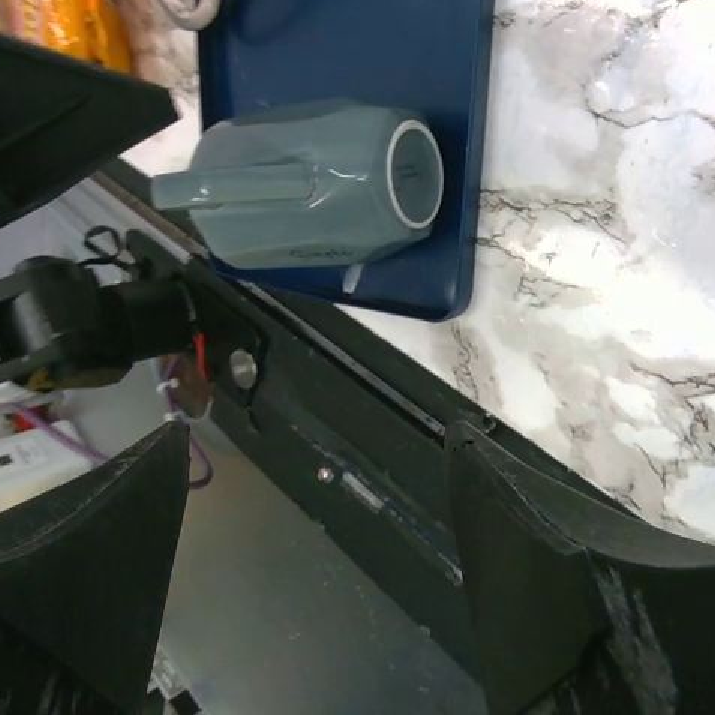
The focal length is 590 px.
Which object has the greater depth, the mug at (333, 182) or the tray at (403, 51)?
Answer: The tray, it's more distant.
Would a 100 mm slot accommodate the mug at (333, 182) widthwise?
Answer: Yes
